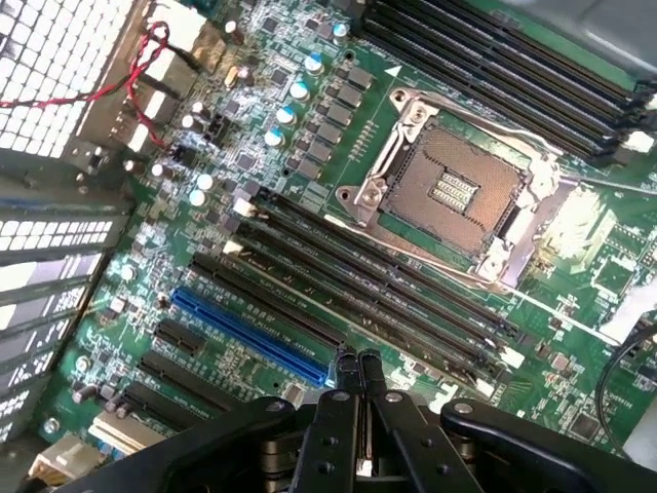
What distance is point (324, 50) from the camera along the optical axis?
0.203 m

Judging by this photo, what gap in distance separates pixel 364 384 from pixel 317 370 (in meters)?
0.082

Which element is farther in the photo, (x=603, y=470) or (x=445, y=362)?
(x=445, y=362)

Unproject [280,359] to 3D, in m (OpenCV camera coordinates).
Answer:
(-0.024, 0.056, 0.206)

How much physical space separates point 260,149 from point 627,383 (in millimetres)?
223

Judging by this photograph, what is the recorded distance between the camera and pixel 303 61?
8.05 inches

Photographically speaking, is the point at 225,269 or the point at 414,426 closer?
the point at 414,426

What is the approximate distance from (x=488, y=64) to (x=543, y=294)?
11.8cm

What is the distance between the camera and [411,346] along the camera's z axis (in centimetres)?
20.7

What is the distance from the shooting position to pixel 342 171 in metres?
0.207

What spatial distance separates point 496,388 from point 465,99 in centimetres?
14.8

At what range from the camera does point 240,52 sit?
20.6 cm

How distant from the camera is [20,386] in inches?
8.01

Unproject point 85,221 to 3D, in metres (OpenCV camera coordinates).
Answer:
(-0.110, -0.013, 0.181)

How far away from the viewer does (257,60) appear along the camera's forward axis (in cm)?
20.6

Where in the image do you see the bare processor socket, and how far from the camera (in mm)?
(457, 190), 203 mm

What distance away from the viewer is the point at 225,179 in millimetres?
211

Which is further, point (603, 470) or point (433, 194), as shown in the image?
point (433, 194)
